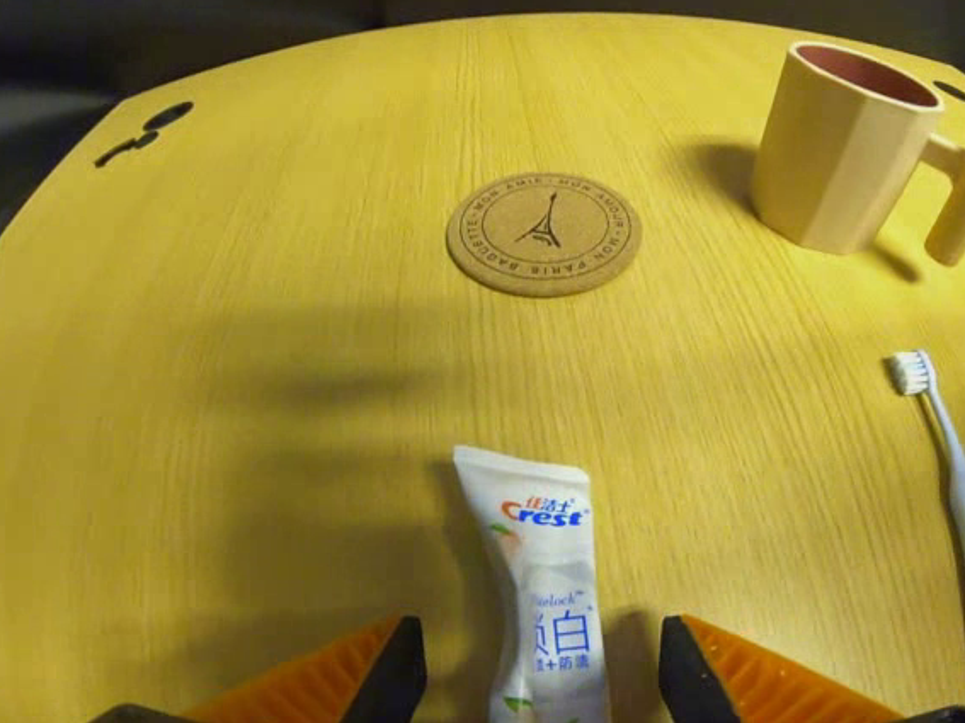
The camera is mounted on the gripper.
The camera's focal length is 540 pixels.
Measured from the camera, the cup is 18.0 cm away.
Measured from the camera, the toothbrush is 19.9 cm away.
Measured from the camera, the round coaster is 24.6 cm away.
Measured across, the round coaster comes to 9.0 cm.
